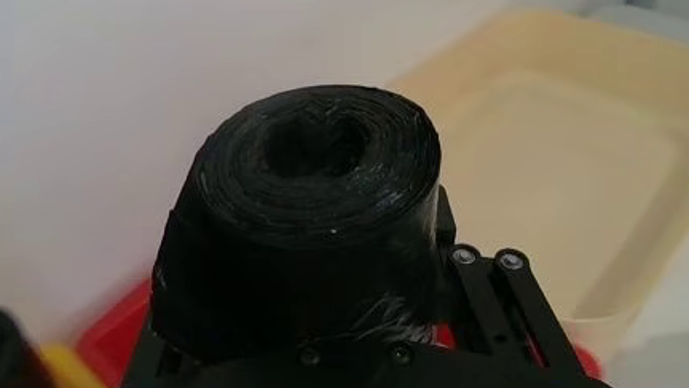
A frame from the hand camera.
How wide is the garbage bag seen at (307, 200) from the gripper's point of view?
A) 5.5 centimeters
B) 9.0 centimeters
A) 5.5 centimeters

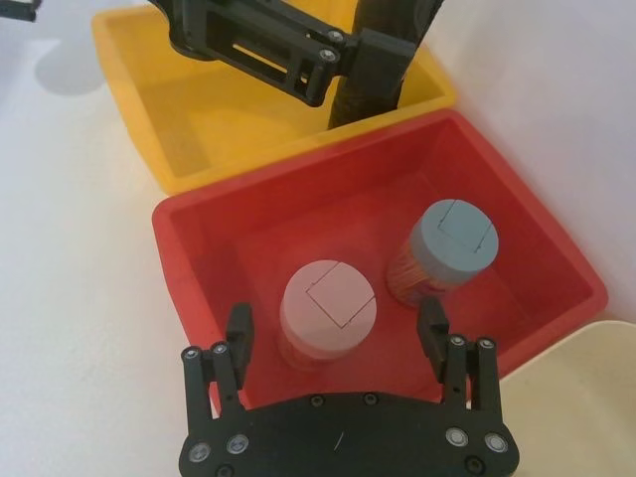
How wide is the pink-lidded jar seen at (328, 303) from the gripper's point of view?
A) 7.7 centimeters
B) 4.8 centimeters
B) 4.8 centimeters

